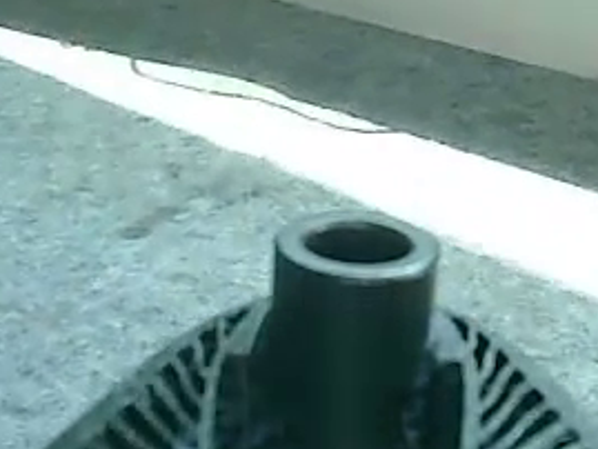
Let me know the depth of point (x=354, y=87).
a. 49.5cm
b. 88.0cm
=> a
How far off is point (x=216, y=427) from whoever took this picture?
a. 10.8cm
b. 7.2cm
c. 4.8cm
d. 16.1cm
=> a
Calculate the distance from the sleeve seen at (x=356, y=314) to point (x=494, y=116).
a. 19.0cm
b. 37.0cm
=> b
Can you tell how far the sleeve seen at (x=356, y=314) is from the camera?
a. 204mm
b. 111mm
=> b
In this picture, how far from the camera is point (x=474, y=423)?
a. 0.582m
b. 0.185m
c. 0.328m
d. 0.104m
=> d
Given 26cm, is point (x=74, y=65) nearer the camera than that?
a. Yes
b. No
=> b
